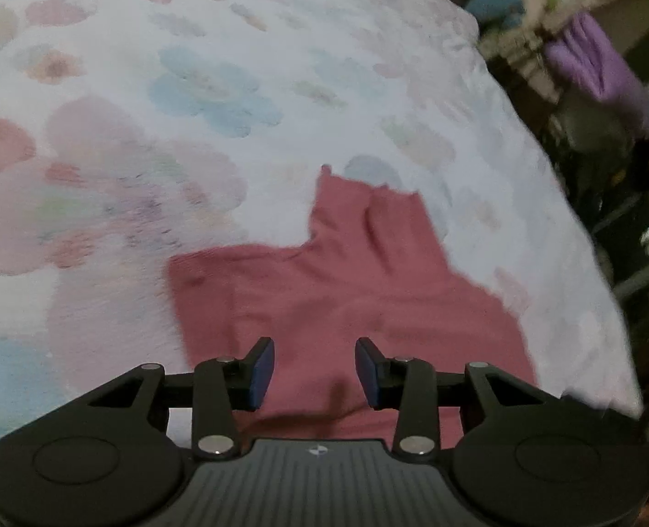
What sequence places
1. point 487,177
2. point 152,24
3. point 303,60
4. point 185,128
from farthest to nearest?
point 487,177 > point 303,60 > point 152,24 > point 185,128

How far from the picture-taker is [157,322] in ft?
0.602

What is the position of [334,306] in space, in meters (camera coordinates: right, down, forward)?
(0.008, 0.033, 0.259)

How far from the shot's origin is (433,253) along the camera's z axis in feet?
1.166

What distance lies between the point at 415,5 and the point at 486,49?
0.634 meters

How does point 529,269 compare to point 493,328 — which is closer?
point 493,328

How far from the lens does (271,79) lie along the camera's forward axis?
0.386 meters

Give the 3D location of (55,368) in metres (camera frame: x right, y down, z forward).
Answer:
(-0.148, 0.058, 0.139)

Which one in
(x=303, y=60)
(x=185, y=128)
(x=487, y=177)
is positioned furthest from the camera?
(x=487, y=177)

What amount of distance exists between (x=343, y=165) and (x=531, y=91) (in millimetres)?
1627

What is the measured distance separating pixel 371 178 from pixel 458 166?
0.767ft

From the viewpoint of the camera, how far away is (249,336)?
211 mm

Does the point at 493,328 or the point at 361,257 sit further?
the point at 493,328

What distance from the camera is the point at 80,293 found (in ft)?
0.528

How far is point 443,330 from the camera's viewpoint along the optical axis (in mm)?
301

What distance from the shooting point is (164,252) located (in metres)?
0.205

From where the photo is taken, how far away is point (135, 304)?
180mm

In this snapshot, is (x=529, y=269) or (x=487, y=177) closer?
(x=529, y=269)

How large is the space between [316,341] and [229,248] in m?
0.090

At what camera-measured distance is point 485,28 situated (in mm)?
1435

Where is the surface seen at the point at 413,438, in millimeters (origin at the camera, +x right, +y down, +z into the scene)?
(19, 36, 63)

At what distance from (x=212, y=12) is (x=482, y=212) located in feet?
1.759

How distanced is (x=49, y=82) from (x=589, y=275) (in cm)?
102.5
